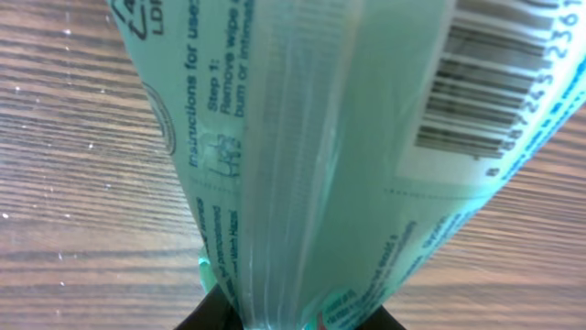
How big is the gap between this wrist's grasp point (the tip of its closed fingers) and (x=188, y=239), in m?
0.05

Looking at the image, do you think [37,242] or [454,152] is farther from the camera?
[37,242]

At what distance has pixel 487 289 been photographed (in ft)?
0.43

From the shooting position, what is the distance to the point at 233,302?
2.65 inches

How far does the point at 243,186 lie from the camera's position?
6.4 centimetres

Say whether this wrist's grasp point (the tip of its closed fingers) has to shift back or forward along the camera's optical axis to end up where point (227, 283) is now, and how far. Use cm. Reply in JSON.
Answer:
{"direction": "back", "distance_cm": 2.7}

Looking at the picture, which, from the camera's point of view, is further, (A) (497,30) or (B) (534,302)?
(B) (534,302)

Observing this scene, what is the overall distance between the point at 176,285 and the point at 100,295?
0.131 feet

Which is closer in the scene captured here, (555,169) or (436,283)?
(555,169)

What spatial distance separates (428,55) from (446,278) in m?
0.10

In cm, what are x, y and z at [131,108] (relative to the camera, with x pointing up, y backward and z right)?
(1.8, -9.7, -5.2)

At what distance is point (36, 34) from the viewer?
87 mm

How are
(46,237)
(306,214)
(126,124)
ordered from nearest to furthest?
(306,214), (126,124), (46,237)

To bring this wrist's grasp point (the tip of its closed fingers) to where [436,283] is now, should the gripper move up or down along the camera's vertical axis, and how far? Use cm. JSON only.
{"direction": "down", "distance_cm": 1.8}

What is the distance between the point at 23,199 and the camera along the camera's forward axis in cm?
11.6

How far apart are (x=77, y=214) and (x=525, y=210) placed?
0.574ft

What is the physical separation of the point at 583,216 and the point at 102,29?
178 millimetres

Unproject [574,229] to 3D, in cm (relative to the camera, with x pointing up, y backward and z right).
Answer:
(-2.6, -11.5, 11.1)

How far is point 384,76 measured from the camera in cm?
6.9

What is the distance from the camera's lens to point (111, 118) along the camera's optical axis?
99 millimetres

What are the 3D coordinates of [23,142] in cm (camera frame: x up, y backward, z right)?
(0.7, -10.4, -9.5)

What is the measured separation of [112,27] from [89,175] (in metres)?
0.06

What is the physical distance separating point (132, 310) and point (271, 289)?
0.391 feet

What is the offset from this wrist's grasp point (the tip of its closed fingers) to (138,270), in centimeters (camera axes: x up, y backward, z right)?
(-1.3, -3.8, -6.8)

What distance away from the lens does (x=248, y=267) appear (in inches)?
2.53

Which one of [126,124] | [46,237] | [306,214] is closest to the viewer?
[306,214]

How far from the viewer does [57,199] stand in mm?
116
